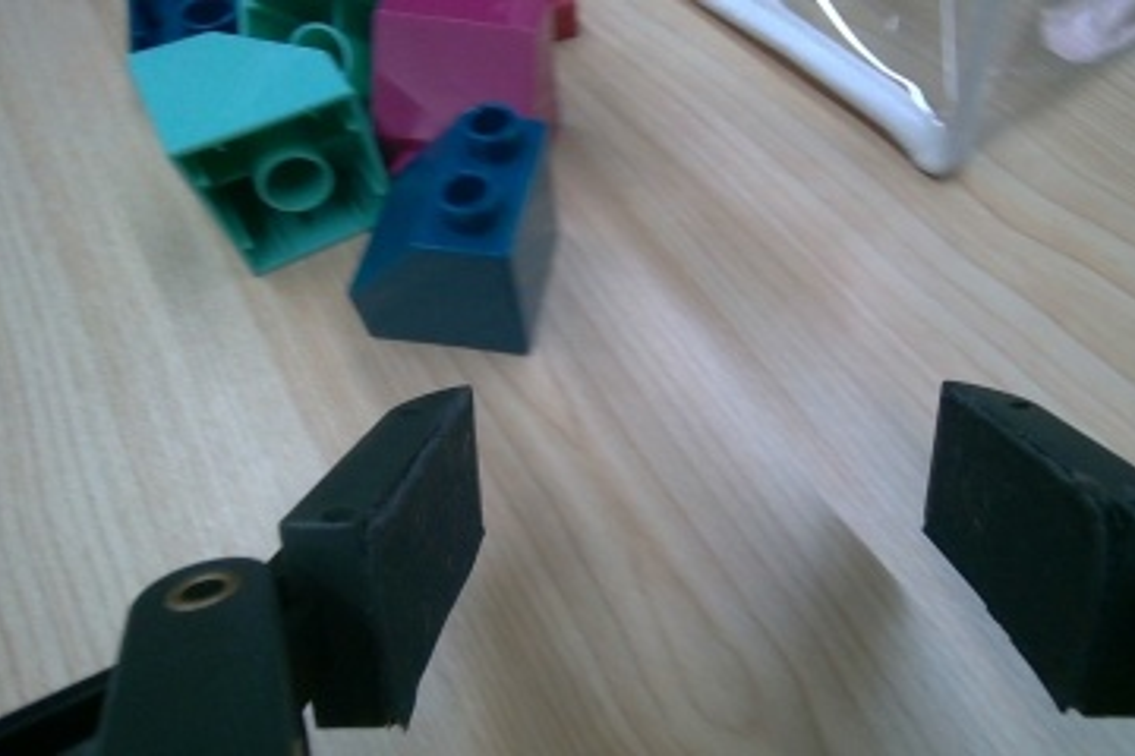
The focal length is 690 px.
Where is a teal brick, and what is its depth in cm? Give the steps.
Position in the image: (272, 133)
Edge pixels: (184, 173), (353, 88)
Span in pixels = √((353 - 184)² + (173 - 88)²) = 189 px
Physical span ≈ 3.2 cm
Distance from the camera = focal length × physical span / span in pixels = 690 × 3.2 / 189 = 11.7 cm
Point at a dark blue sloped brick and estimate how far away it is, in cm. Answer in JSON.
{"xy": [455, 237], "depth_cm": 11.0}
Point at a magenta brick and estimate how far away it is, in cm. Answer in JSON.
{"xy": [461, 61], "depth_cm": 12.6}
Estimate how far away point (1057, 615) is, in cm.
7.0
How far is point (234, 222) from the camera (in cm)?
12.9
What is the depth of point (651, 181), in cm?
15.4
